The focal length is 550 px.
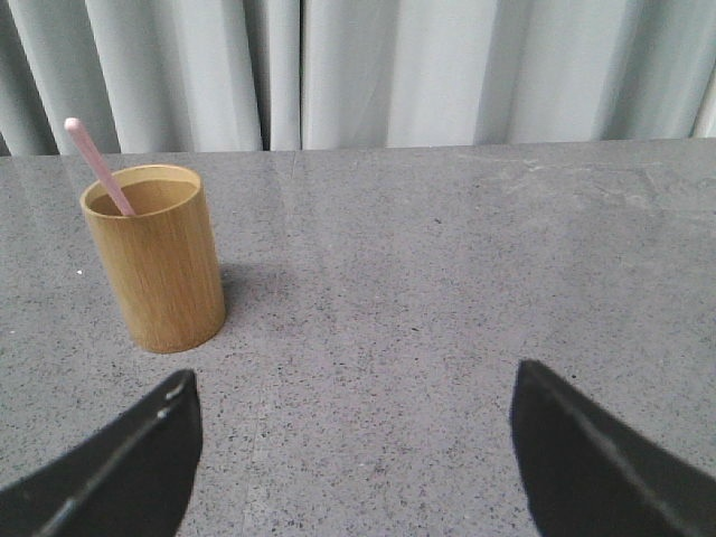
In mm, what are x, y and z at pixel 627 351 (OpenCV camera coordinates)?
(215, 76, 437)

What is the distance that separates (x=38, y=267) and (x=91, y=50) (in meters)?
0.313

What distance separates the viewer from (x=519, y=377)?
109mm

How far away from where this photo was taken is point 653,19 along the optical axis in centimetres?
71.0

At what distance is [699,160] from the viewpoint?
0.704m

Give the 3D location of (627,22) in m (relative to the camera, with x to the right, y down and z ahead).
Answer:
(0.334, -0.285, 0.681)

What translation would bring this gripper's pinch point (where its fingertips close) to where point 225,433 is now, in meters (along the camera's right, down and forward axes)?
(-0.092, 0.091, 0.264)

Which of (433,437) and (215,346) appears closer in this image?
(433,437)

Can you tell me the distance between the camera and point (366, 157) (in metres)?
0.728

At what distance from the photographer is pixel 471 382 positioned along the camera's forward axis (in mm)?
415

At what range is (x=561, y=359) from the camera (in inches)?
16.98

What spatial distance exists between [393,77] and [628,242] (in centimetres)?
35.9

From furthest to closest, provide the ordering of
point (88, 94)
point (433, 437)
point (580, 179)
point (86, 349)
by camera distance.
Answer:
point (88, 94) → point (580, 179) → point (86, 349) → point (433, 437)

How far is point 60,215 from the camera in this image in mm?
618

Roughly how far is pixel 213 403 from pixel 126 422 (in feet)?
1.079

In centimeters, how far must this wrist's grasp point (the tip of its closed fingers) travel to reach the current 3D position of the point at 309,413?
29.0

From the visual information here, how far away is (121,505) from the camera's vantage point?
77 mm

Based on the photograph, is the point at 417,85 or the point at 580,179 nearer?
the point at 580,179

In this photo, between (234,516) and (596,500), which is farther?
(234,516)

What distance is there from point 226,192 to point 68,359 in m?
0.277

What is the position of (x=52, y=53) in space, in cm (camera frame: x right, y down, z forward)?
(-36.8, -24.6, 67.7)

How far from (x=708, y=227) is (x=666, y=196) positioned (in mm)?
67

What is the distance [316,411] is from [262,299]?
13.6 centimetres

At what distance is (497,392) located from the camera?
0.407 metres

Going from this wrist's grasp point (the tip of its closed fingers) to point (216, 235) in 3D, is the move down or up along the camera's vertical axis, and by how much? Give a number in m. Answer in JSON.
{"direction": "up", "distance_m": 0.053}

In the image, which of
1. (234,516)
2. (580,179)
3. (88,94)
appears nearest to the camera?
(234,516)

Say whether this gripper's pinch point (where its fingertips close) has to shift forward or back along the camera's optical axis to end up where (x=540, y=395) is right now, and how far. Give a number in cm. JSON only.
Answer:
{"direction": "back", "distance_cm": 1.8}
